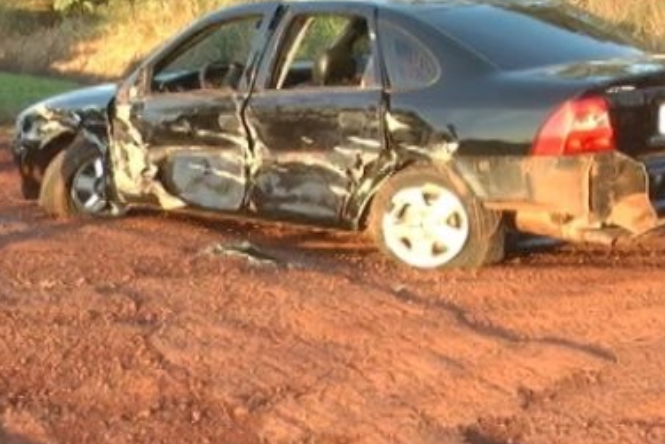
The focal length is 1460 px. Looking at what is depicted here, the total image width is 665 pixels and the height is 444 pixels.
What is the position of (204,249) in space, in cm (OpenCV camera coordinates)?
(-68, 15, 782)

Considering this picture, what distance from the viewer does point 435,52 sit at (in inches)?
283

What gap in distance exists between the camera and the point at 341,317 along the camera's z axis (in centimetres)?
614

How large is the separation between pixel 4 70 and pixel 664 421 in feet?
67.0

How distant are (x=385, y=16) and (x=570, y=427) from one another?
3.33m

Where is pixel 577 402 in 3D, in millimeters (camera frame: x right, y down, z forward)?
(818, 602, 4914)

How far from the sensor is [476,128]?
6928 millimetres

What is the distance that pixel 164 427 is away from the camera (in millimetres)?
4854

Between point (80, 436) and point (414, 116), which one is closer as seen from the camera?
point (80, 436)

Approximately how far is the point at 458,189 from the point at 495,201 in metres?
0.22

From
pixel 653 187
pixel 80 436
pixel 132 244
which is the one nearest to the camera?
pixel 80 436

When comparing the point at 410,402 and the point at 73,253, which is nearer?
the point at 410,402

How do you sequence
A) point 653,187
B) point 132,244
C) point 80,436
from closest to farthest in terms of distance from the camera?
point 80,436 < point 653,187 < point 132,244

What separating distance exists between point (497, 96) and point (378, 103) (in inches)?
28.8

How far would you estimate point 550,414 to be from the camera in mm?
4809

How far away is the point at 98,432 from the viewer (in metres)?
4.84

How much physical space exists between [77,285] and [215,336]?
125 centimetres

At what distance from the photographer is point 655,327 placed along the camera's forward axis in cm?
580

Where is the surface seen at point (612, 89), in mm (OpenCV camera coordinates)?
(1258, -593, 6565)

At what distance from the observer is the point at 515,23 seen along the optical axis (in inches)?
295

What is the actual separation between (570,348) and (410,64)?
2235 mm

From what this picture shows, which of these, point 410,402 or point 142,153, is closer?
point 410,402

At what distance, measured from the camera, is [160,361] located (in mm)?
5562
